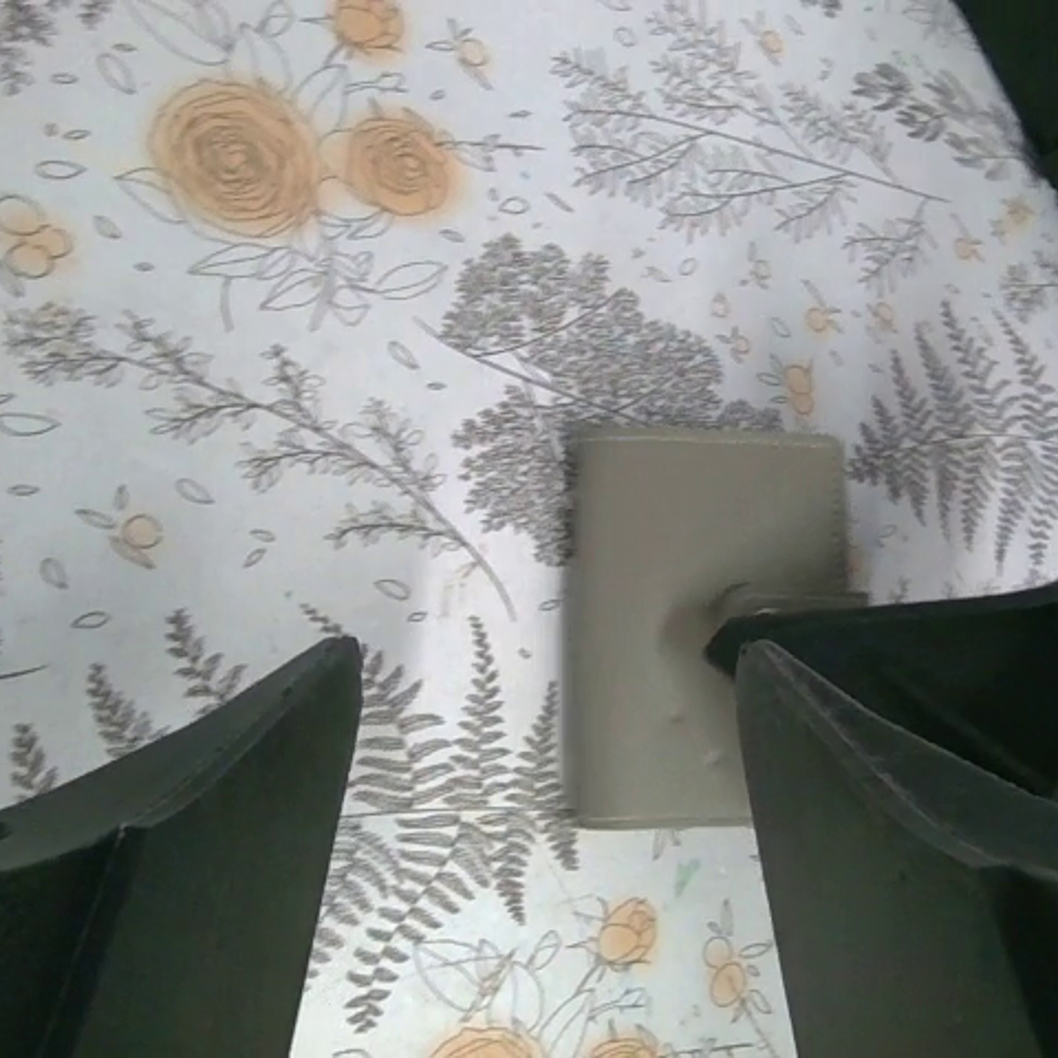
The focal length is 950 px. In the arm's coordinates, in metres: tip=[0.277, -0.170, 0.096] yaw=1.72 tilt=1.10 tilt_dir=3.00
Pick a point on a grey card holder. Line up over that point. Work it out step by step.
Grey card holder: at (706, 505)
Where the gripper would land: (371, 666)
Offset right in the image ≈ 0.080 m
Offset up in the image ≈ 0.042 m
Image right, in the arm's axes = (cos(yaw), sin(yaw)) = (cos(1.72), sin(1.72)) = (-0.149, 0.989)
Image up, in the arm's axes = (-sin(yaw), cos(yaw)) = (-0.989, -0.149)
Move = offset right · image right + offset up · image up = 0.080 · (-0.149, 0.989) + 0.042 · (-0.989, -0.149) = (-0.053, 0.073) m
Target = tip + move = (0.277, -0.170) + (-0.053, 0.073) = (0.224, -0.097) m
Length of the move = √((-0.053)² + 0.073²) = 0.090 m
Already lined up (within 0.02 m)? 0.090 ≥ 0.02, so no
